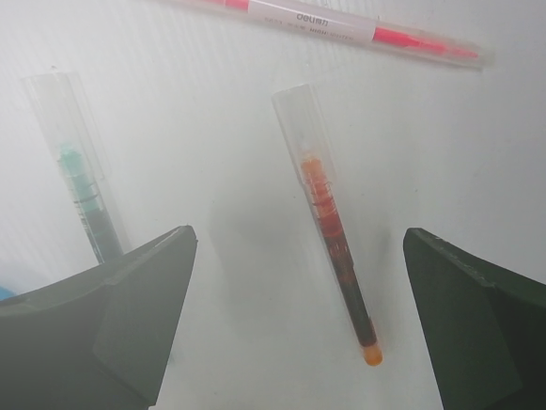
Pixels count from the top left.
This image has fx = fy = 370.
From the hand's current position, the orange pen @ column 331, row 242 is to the right.
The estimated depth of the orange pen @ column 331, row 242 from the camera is 16.6 cm.
